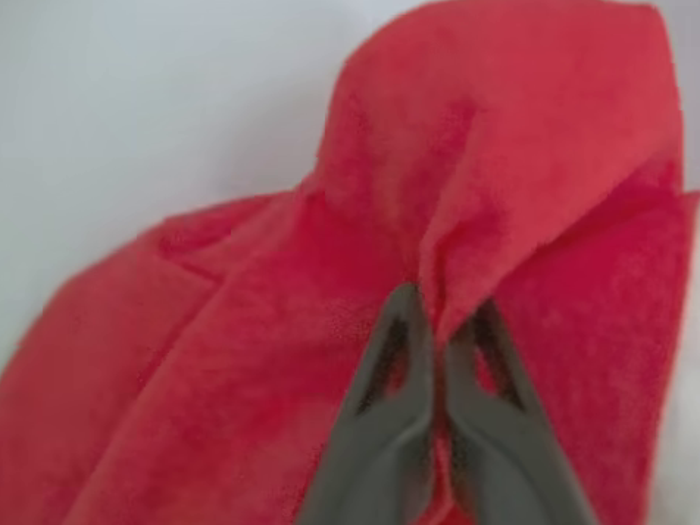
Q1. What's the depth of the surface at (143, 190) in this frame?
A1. It's roughly 165 millimeters from the lens.

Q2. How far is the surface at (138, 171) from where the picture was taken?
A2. 166 millimeters, roughly.

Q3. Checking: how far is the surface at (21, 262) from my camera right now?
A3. Approximately 157 millimeters.

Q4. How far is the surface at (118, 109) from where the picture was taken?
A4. It's roughly 165 millimeters from the lens.

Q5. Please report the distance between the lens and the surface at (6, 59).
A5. 161 millimeters from the camera.

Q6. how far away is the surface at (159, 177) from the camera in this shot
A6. The camera is 167 millimeters from the surface at (159, 177).

